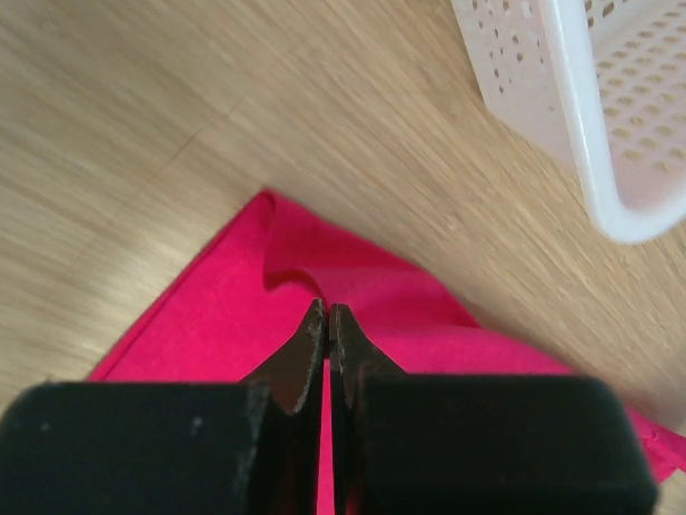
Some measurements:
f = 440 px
Please verify whether the lens is less than 10 cm from the spot at pixel (464, 149).
Options: No | Yes
Answer:
No
Work out how far the spot at pixel (27, 239) is from the camera's viewpoint.
Options: 51 cm | 11 cm | 31 cm | 18 cm
Answer:
18 cm
depth of the spot at pixel (486, 16)
Options: 33 cm | 18 cm
Answer:
18 cm
Estimate the camera's range to the spot at pixel (171, 224).
Options: 31 cm | 21 cm
Answer:
21 cm
What distance is there between the spot at pixel (669, 213) and the spot at pixel (27, 239)?
Options: 39 cm | 19 cm | 27 cm
Answer:
27 cm
Need depth of the spot at pixel (292, 459) from the camera.
Options: 5 cm | 2 cm
Answer:
5 cm
